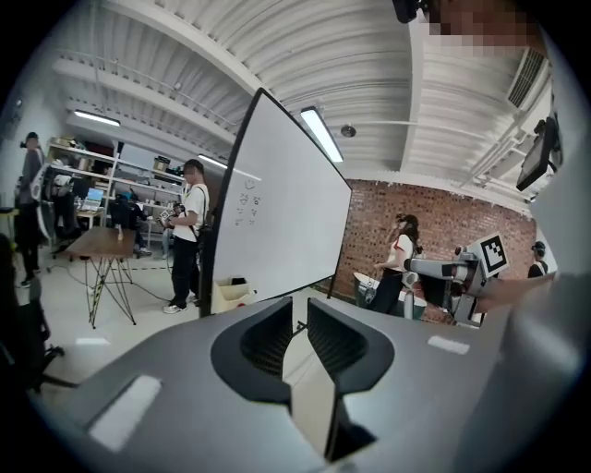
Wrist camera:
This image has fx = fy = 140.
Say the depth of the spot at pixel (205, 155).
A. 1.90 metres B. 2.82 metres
B
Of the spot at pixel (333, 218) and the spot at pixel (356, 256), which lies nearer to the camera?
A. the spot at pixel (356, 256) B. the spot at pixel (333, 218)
B
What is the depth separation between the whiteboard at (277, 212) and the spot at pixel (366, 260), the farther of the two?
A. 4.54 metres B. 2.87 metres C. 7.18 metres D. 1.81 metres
D
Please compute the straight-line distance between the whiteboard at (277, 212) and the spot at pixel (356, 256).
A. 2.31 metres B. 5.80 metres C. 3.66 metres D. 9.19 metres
A
